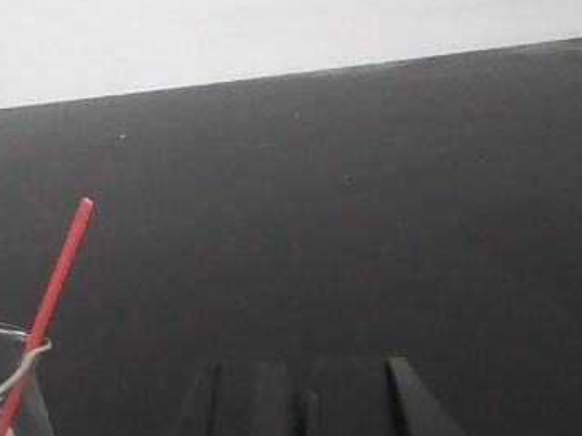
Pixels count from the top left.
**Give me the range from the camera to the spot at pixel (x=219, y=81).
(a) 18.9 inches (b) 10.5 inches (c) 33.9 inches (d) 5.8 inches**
c

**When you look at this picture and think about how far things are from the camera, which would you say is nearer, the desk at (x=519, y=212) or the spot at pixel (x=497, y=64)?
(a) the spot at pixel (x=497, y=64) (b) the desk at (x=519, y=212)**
b

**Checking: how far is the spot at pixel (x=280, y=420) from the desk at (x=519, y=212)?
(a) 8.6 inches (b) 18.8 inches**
b

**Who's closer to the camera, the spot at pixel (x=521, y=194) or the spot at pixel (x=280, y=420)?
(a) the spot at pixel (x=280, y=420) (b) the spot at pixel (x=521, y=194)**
a

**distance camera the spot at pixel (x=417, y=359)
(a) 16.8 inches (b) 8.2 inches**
a

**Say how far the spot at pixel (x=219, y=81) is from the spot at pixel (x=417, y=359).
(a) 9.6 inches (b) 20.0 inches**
b

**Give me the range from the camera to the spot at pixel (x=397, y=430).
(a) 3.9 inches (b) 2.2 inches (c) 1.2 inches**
a

